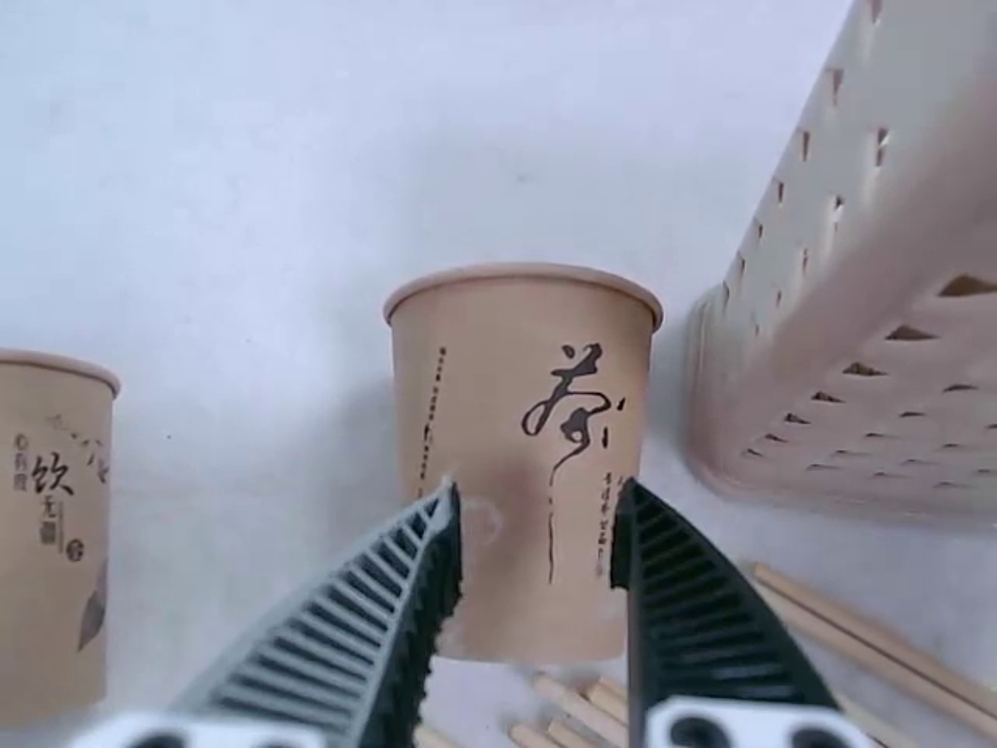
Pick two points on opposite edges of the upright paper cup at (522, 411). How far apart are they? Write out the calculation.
Physical span ≈ 7.9 cm
Endpoints: (522, 264), (522, 663)
Apparent span = 663 - 264 = 399 px
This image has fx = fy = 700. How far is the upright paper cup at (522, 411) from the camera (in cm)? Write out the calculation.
Depth = focal length * physical span / apparent span = 700 * 7.9 / 399 = 13.9 cm
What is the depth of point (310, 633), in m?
0.09
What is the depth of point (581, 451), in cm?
14.2
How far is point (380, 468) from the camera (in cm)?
22.0
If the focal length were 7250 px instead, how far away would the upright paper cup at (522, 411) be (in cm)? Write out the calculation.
Depth = focal length * physical span / apparent span = 7250 * 7.9 / 399 = 143.5 cm
